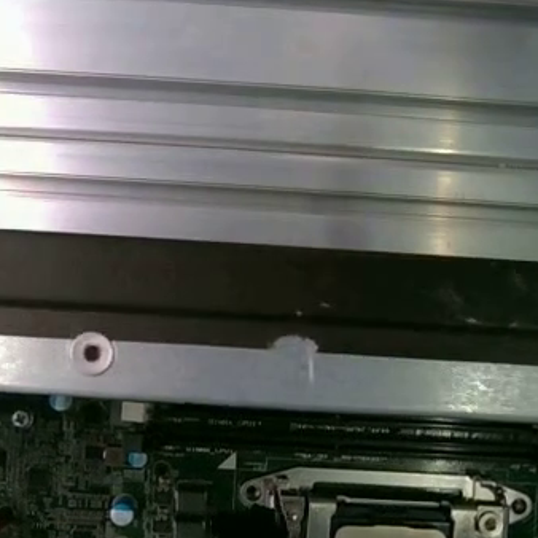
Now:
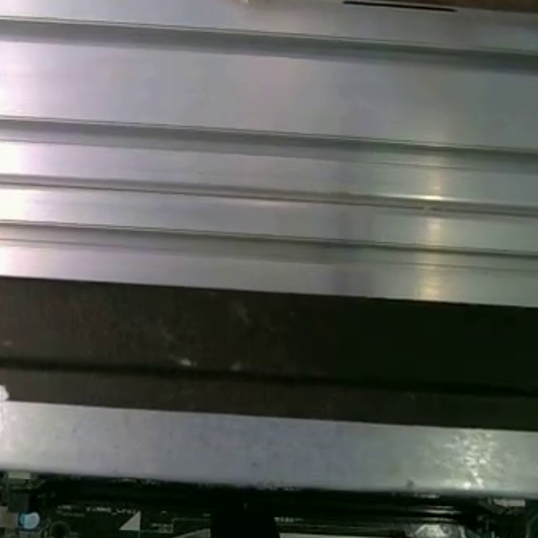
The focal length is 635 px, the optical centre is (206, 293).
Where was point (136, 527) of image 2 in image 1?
[232, 466]
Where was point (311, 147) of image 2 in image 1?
[390, 105]
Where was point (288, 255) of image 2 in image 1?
[366, 211]
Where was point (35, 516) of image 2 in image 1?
[143, 455]
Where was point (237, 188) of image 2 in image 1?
[318, 145]
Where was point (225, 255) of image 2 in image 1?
[305, 210]
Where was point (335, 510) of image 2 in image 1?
[417, 450]
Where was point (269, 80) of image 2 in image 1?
[350, 37]
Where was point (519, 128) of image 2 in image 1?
out of view
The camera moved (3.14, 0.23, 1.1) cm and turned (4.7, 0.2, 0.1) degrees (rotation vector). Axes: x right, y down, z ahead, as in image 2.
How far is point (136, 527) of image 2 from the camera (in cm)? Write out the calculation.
In image 1: (232, 466)
Lens distortion: small
Without the rotation = (232, 466) rotated by (-4.7, -0.2, -0.1) degrees = (231, 523)
Shift in x = 231 - 136 = 95 px
Pixels from centre = 231 - 206 = 25 px
Depth = (focal length * move right - pixels from centre * move ahead) / shift = (635 * 3.14 - 25 * 1.1) / 95 = (1993.9 - 27.5) / 95 = 1966.4 / 95 = 20.7 cm
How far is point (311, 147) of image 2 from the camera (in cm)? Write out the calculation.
In image 1: (390, 105)
Lens distortion: small
Without the rotation = (390, 105) rotated by (-4.7, -0.2, -0.1) degrees = (384, 160)
Shift in x = 384 - 311 = 73 px
Pixels from centre = 384 - 206 = 178 px
Depth = (focal length * move right - pixels from centre * move ahead) / shift = (635 * 3.14 - 178 * 1.1) / 73 = (1993.9 - 195.8) / 73 = 1798.1 / 73 = 24.6 cm
